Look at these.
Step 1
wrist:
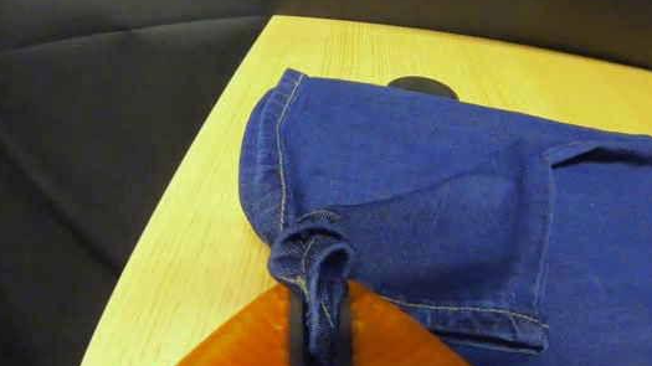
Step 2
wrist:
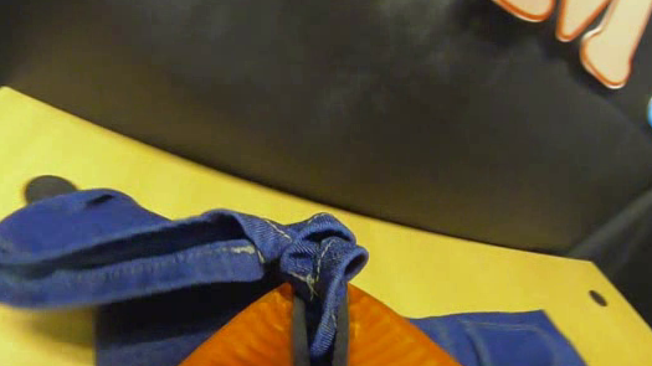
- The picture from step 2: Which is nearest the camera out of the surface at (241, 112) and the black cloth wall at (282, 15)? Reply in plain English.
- It's the black cloth wall at (282, 15).
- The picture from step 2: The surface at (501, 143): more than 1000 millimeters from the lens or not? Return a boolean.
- False
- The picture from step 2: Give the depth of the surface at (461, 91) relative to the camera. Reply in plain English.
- The surface at (461, 91) sits about 404 millimeters away.
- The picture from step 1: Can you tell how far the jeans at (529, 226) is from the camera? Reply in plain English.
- 180 millimeters, roughly.
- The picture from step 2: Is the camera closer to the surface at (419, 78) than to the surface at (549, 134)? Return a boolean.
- True
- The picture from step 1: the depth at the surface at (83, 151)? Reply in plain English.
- Approximately 396 millimeters.
